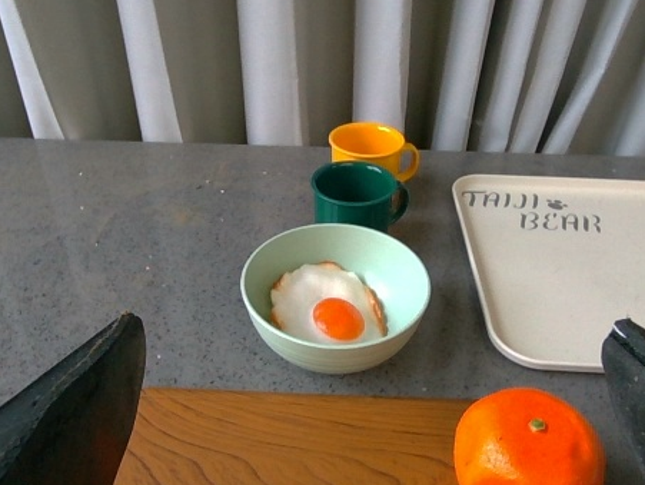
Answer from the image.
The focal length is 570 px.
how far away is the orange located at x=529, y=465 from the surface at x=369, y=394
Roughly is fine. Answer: around 5 inches
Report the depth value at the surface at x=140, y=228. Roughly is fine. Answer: around 21 inches
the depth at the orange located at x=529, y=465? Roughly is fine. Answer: around 11 inches
